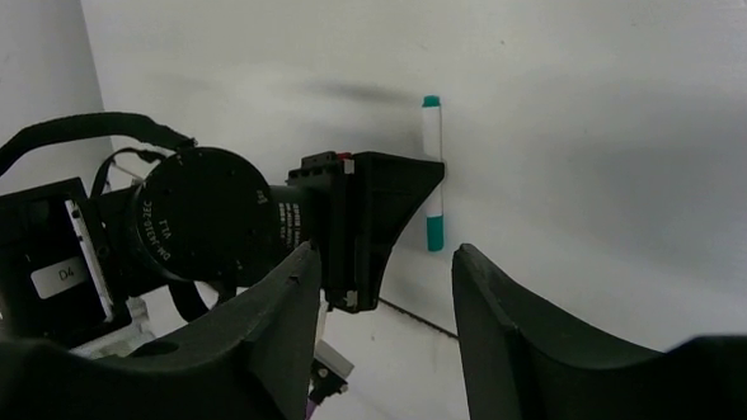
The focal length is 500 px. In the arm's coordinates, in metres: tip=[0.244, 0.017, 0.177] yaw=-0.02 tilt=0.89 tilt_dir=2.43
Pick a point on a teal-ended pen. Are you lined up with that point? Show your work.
Teal-ended pen: pixel (432, 111)
Where the gripper would land if it went straight down: (624, 137)
Offset right in the picture ≈ -0.138 m
Offset up in the picture ≈ -0.004 m
Picture right, in the arm's axes = (cos(yaw), sin(yaw)) = (cos(-0.02), sin(-0.02)) = (1.000, -0.020)
Picture up, in the arm's axes = (-sin(yaw), cos(yaw)) = (0.020, 1.000)
Move = offset right * picture right + offset up * picture up = -0.138 * (1.000, -0.020) + (-0.004) * (0.020, 1.000) = (-0.138, -0.001) m
Goal = tip + move = (0.244, 0.017) + (-0.138, -0.001) = (0.106, 0.016) m
Length of the move = sqrt((-0.138)^2 + (-0.001)^2) = 0.138 m
Lined up (within 0.02 m)? 0.138 >= 0.02, so no
